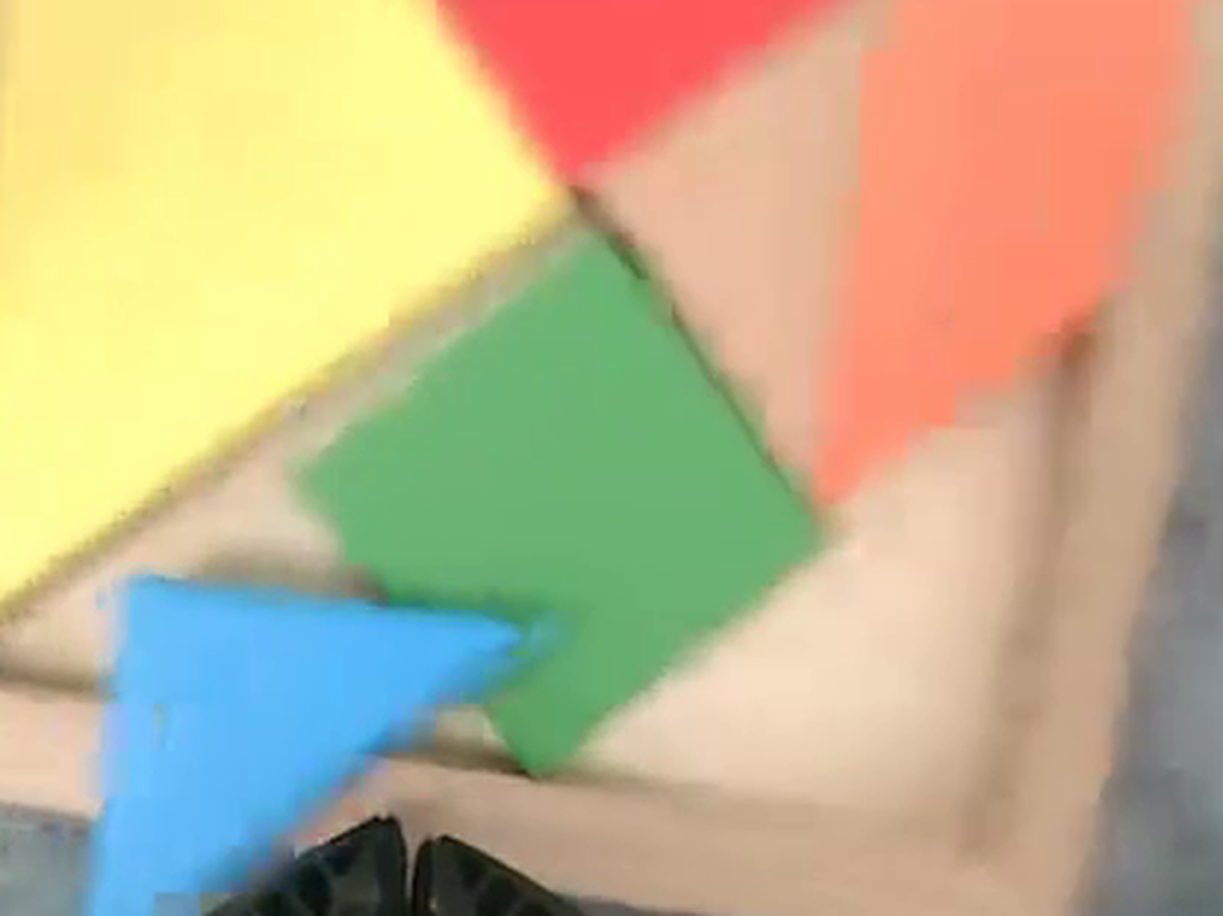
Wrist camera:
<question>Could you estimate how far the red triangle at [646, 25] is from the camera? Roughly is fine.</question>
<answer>12 centimeters</answer>
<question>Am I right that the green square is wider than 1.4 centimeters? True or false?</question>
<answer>True</answer>
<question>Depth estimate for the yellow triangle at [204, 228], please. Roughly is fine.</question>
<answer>12 centimeters</answer>
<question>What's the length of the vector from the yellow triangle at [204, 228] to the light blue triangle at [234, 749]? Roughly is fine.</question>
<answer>5 centimeters</answer>
